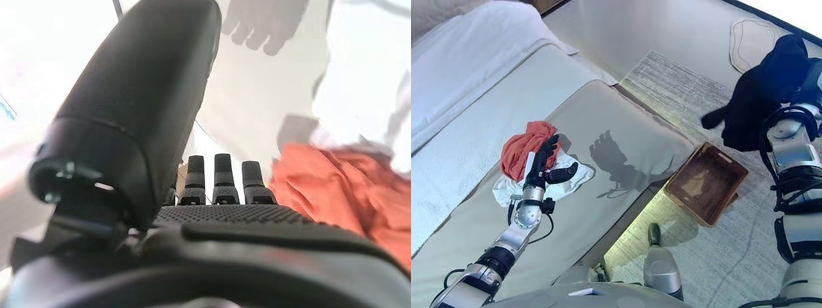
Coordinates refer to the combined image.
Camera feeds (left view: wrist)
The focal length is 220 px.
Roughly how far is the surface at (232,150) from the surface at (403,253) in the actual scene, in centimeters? It comes to 45.1 cm.
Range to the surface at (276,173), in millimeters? Somewhere near 379 mm.
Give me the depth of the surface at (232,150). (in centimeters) Around 64.5 cm.
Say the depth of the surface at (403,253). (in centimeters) 21.8 cm or so.
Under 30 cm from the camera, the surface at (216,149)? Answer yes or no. No.
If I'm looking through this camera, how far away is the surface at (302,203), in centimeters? About 32.1 cm.
